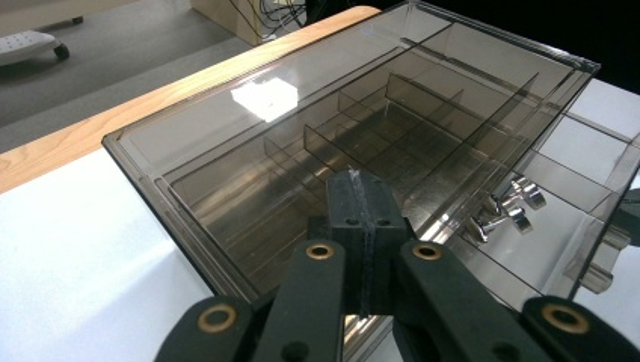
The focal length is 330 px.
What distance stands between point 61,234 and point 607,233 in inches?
12.53

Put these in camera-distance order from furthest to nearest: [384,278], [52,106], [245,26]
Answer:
[245,26], [52,106], [384,278]

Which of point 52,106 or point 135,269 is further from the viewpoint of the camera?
point 52,106

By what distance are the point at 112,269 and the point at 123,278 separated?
0.011 meters

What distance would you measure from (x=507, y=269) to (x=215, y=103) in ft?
0.695

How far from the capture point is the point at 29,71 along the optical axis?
138.0cm

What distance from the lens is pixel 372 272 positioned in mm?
84

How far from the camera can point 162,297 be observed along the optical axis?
198 mm

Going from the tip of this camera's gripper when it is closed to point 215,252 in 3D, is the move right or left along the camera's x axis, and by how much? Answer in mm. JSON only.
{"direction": "left", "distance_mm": 38}

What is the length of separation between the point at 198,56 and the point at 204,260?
160.7cm

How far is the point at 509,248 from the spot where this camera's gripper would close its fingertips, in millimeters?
171

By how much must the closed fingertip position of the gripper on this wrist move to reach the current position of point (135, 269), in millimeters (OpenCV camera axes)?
(-129, 49, 95)

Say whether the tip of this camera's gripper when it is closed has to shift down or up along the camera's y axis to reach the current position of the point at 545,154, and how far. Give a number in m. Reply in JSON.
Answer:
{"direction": "up", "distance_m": 0.031}

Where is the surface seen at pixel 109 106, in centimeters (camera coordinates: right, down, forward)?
(-81.2, -28.8, 125.0)

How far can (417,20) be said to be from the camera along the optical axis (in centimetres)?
25.1

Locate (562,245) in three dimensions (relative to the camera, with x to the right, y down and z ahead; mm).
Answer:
(171, 45, 229)

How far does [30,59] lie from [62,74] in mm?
215

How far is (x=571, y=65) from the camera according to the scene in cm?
19.0

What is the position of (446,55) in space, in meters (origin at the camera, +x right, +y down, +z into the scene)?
(0.095, -0.096, 0.247)

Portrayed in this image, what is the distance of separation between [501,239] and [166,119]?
227mm

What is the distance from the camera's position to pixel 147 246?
0.219 metres

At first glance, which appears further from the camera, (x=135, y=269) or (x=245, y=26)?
(x=245, y=26)

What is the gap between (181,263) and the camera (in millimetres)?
213

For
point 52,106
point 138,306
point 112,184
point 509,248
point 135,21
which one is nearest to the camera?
point 138,306

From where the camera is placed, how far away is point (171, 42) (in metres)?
1.558

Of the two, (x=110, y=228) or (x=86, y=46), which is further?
(x=86, y=46)

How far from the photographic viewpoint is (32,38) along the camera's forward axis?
133.3 centimetres
